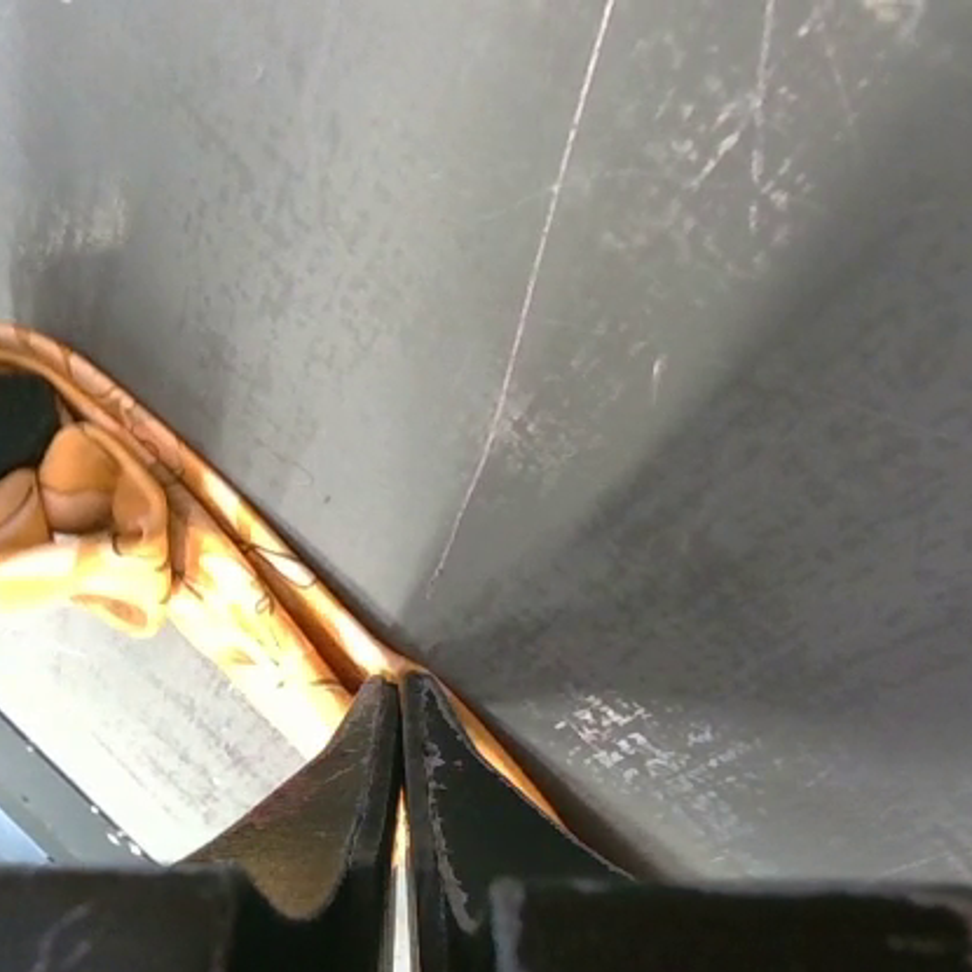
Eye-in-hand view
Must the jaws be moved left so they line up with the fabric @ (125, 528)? Yep.
